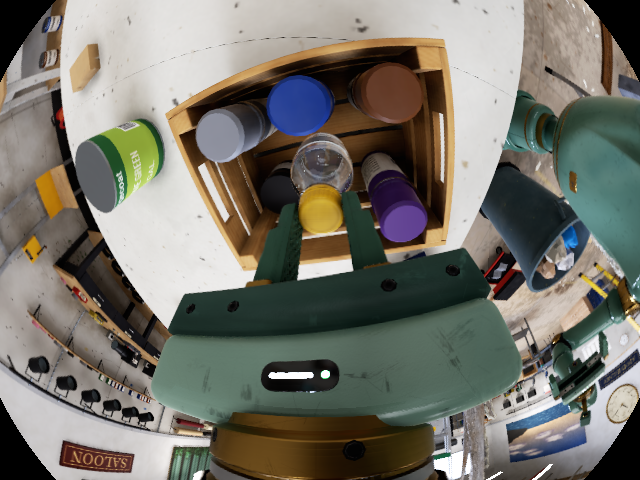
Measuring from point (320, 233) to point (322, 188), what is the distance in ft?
0.10

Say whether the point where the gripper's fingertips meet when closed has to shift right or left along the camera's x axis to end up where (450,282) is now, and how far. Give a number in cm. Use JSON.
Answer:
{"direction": "right", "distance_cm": 3.6}

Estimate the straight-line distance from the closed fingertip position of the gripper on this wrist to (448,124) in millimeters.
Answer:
158

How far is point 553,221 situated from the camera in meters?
0.57

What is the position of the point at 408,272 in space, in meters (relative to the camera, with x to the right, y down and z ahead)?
(0.027, 0.010, 0.060)

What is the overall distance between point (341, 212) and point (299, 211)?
0.03 meters

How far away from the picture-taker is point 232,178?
30.1 cm

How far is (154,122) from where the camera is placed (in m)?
0.34

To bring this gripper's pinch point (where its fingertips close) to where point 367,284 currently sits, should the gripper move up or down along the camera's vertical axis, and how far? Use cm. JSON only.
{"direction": "down", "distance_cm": 3.5}

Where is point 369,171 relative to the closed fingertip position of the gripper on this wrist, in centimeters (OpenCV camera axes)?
(7.5, -8.3, 16.1)

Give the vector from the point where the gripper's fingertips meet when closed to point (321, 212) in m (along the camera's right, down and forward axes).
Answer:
(0.000, 0.004, -0.012)

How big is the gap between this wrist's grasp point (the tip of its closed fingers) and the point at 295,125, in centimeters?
8.5

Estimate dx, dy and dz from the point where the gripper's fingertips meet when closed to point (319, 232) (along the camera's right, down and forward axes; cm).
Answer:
(-0.1, 1.6, -0.3)

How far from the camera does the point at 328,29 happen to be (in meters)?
0.24

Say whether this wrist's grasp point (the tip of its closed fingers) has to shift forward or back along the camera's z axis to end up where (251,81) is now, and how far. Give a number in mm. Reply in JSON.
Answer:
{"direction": "forward", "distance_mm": 26}

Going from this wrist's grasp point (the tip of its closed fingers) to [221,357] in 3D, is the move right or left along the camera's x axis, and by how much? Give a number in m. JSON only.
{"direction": "left", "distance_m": 0.029}

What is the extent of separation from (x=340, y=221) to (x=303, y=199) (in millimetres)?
29

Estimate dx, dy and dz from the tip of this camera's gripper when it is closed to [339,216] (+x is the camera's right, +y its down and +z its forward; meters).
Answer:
(0.012, 0.006, -0.011)

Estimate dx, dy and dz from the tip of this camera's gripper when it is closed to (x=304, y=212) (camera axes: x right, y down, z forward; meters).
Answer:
(-0.011, 0.004, -0.012)

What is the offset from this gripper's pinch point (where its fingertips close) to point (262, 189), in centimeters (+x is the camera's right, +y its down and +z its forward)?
(-9.6, -6.2, 18.8)
